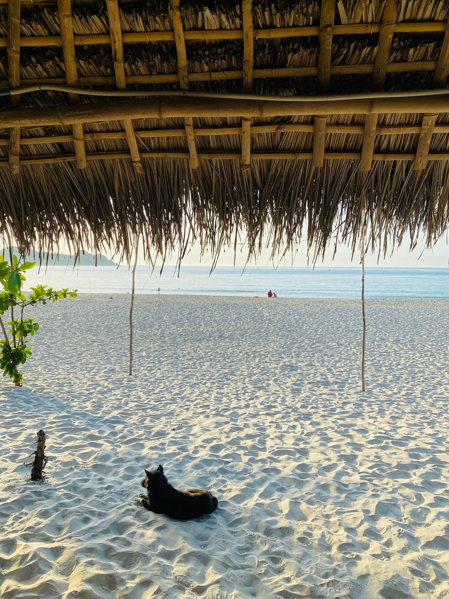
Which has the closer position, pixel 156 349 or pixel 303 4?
pixel 303 4

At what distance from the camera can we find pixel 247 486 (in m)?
2.43

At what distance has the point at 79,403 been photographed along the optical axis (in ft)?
12.8

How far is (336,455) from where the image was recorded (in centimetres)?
288

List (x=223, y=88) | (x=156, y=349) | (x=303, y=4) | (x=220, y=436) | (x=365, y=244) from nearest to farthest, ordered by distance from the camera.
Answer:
(x=303, y=4)
(x=223, y=88)
(x=365, y=244)
(x=220, y=436)
(x=156, y=349)

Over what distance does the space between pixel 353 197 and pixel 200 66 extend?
0.96 metres

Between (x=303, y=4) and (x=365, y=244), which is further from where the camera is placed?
(x=365, y=244)

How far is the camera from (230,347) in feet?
23.2

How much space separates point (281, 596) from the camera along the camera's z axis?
5.21 feet

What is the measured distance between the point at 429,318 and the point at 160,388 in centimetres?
946

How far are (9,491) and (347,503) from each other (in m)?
1.96

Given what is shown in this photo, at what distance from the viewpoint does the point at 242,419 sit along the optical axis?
3566 mm

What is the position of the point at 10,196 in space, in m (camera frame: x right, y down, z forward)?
(-1.12, -0.54, 2.00)

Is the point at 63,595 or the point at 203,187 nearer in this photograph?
the point at 63,595

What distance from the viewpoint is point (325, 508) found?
7.28 ft

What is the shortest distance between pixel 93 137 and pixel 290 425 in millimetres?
2831

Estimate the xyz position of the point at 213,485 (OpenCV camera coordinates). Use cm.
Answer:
(-7, 118, 242)

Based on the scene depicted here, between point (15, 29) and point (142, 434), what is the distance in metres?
2.74

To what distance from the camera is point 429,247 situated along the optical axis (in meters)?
2.19

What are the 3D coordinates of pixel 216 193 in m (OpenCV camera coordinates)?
(-0.04, -0.55, 1.97)

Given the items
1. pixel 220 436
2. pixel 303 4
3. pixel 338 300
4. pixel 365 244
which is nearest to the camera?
pixel 303 4

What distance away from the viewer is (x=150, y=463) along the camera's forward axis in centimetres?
264

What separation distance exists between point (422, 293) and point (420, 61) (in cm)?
2453
